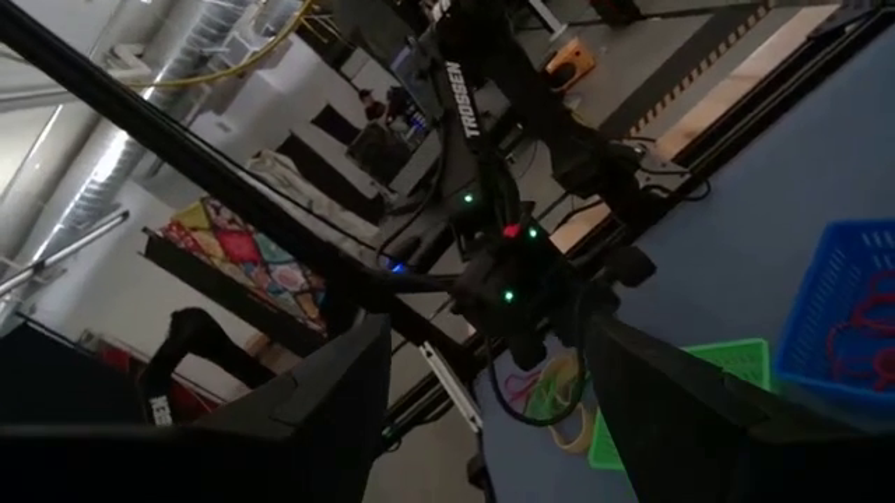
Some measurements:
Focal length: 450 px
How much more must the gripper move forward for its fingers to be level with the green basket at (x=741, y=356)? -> About 9.1 inches
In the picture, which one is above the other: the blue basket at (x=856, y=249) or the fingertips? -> The blue basket at (x=856, y=249)
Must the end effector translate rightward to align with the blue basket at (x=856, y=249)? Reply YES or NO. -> YES
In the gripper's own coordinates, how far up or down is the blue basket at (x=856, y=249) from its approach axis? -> Down by 2.9 inches
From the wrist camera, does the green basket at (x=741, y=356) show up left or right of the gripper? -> Right
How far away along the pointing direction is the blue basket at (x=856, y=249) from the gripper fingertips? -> About 10.3 inches
